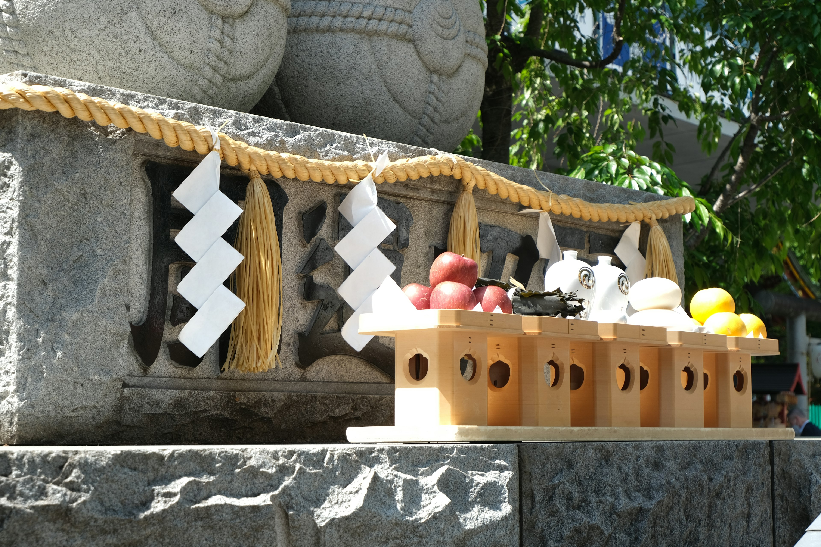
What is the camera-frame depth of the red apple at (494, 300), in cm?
208.0
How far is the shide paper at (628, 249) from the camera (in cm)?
309.2
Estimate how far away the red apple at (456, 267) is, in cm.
211.9
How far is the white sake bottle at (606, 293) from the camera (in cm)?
241.6
